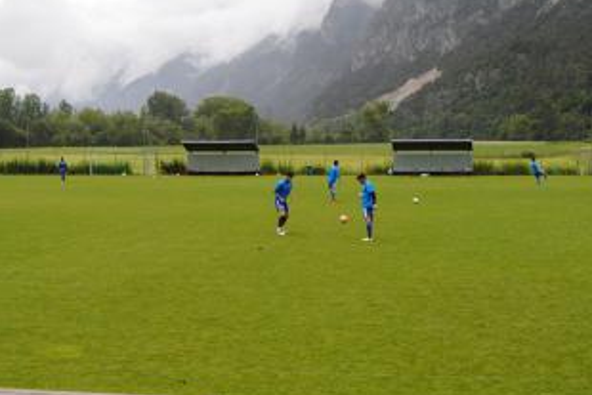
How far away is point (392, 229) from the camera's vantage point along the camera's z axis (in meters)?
21.7

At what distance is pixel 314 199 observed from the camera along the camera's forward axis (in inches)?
1307

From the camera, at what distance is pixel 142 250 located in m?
17.9

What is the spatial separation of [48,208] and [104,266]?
13919mm

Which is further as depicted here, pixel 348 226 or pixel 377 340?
pixel 348 226

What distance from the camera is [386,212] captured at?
2687 cm

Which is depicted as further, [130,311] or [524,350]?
[130,311]

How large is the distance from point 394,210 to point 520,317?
16494 mm

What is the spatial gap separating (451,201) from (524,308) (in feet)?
65.6

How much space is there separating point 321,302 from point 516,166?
4459 cm

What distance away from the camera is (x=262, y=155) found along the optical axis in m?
62.5

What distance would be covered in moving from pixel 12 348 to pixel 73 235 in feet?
36.9

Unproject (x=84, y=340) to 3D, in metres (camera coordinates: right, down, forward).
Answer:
(-2.53, 1.72, 10.06)

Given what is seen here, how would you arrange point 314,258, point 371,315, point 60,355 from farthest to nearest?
point 314,258 → point 371,315 → point 60,355

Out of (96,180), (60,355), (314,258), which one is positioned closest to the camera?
(60,355)

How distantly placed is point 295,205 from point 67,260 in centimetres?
1449

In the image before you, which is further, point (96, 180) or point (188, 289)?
point (96, 180)

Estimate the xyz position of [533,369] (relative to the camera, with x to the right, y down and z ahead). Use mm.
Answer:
(2490, 1799, 8686)

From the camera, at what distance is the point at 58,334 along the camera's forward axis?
1036cm

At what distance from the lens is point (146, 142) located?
222 ft

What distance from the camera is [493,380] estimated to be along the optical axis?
8.30 metres

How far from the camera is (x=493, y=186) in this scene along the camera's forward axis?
4167 cm

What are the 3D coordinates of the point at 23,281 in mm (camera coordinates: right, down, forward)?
(-4596, 1417, 14163)
